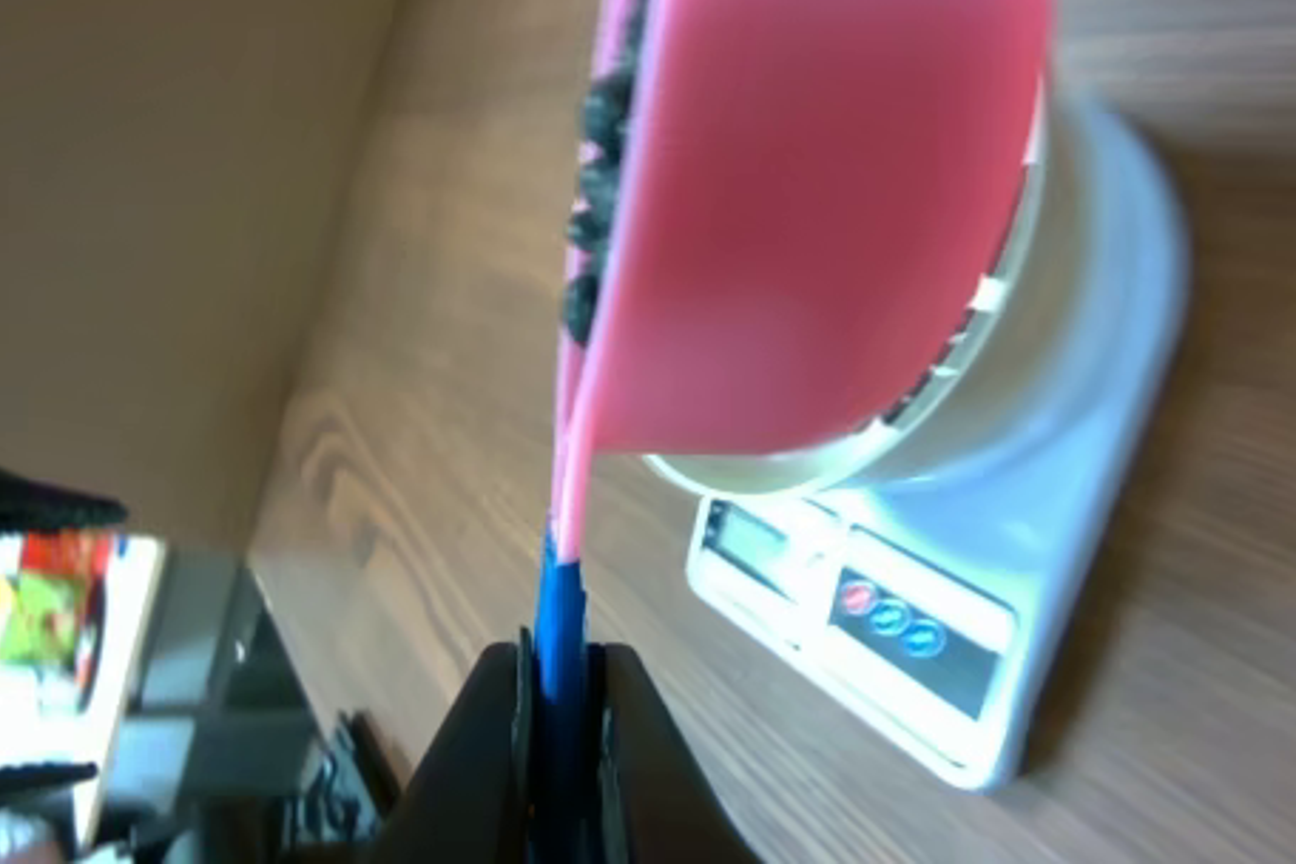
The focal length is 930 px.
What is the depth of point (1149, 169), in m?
0.271
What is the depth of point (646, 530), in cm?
45.8
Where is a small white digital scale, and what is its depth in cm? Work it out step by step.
Location: (899, 581)
Edge pixels: (820, 687), (1178, 213)
Span in pixels = sqrt((1178 - 820)**2 + (687 - 213)**2) = 594 px
Physical span ~ 19.3 cm
Depth = focal length * physical span / span in pixels = 930 * 19.3 / 594 = 30.2 cm
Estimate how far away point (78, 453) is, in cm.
92.7
